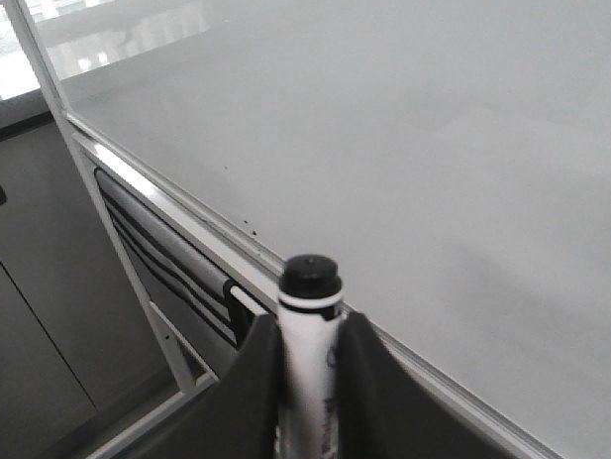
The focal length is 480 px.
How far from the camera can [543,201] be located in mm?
168

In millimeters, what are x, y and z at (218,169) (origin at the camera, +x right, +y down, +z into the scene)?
(-67, -47, 375)

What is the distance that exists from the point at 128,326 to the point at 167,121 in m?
0.711

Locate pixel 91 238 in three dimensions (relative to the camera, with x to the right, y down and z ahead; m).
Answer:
(-0.384, 0.016, 0.882)

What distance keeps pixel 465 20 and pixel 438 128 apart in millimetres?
42

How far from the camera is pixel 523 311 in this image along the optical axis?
199 millimetres

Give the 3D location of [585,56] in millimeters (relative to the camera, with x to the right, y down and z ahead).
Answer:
(78, -48, 135)

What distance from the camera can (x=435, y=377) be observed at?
275mm

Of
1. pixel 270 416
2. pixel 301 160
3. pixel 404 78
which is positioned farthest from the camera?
pixel 301 160

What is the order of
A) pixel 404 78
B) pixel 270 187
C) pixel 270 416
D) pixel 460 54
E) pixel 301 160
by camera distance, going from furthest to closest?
pixel 270 187 → pixel 301 160 → pixel 404 78 → pixel 460 54 → pixel 270 416

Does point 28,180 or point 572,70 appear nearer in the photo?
point 572,70

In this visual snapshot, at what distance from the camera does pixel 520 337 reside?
0.208m

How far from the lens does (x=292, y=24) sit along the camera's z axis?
0.224m

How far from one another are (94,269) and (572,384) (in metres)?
0.871

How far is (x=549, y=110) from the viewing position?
0.150 metres

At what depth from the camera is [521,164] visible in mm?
167

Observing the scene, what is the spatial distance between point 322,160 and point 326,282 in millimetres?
162

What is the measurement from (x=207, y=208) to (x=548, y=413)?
1.018 feet

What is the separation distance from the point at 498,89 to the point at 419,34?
0.036 metres

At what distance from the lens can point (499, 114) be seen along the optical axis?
0.164m

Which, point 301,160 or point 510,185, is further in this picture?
point 301,160

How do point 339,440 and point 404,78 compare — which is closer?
point 339,440

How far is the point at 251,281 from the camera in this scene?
42.8 cm
